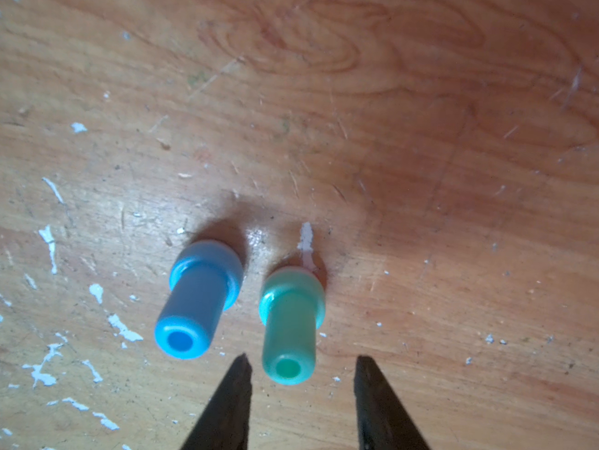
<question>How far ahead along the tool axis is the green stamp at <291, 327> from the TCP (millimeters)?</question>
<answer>11 millimeters.</answer>
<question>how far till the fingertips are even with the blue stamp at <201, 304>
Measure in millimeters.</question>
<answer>10 millimeters.</answer>
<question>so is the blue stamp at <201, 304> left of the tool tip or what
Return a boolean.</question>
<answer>True</answer>
